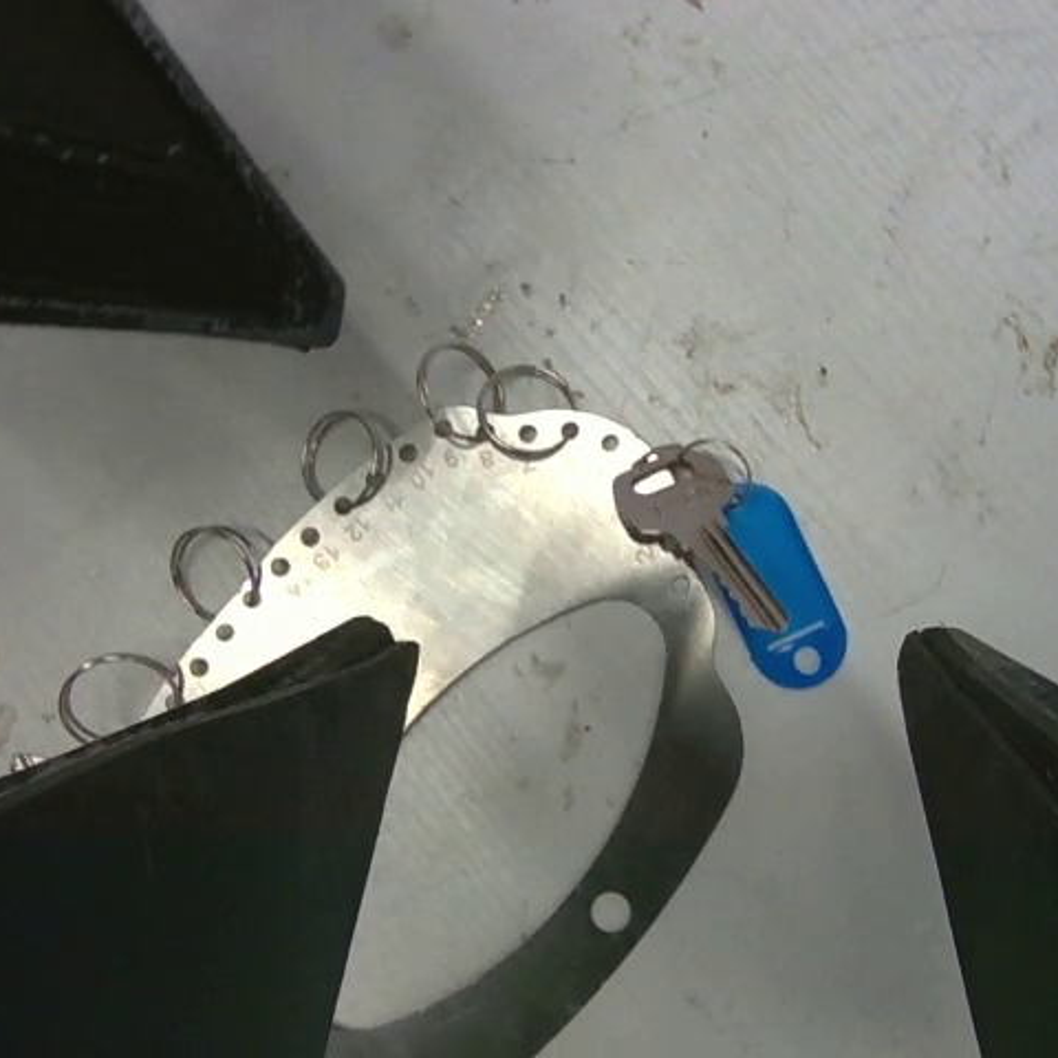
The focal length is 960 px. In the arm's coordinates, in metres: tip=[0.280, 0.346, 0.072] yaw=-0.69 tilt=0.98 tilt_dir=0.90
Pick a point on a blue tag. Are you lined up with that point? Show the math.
Blue tag: pixel (796, 655)
Where the gripper would land if lowered straight down: (664, 640)
Gap right in the picture ≈ 0.030 m
Gap up in the picture ≈ -0.004 m
Picture right, in the arm's axes = (cos(yaw), sin(yaw)) = (cos(-0.69), sin(-0.69)) = (0.771, -0.637)
Picture up, in the arm's axes = (-sin(yaw), cos(yaw)) = (0.637, 0.771)
Move = gap right × picture right + gap up × picture up = 0.030 × (0.771, -0.637) + (-0.004) × (0.637, 0.771) = (0.021, -0.022) m
Target = tip + move = (0.280, 0.346) + (0.021, -0.022) = (0.301, 0.324) m
Length of the move = √(0.021² + (-0.022)²) = 0.030 m
Lined up (within 0.02 m)? 0.030 ≥ 0.02, so no
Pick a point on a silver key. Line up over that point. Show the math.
Silver key: pixel (673, 516)
Where the gripper would land if lowered straight down: (664, 640)
Gap right in the picture ≈ 0.002 m
Gap up in the picture ≈ 0.028 m
Picture right, in the arm's axes = (cos(yaw), sin(yaw)) = (cos(-0.69), sin(-0.69)) = (0.771, -0.637)
Picture up, in the arm's axes = (-sin(yaw), cos(yaw)) = (0.637, 0.771)
Move = gap right × picture right + gap up × picture up = 0.002 × (0.771, -0.637) + 0.028 × (0.637, 0.771) = (0.019, 0.020) m
Target = tip + move = (0.280, 0.346) + (0.019, 0.020) = (0.299, 0.366) m
Length of the move = √(0.019² + 0.020²) = 0.028 m
Lined up to begin with (within 0.02 m)? 0.028 ≥ 0.02, so no
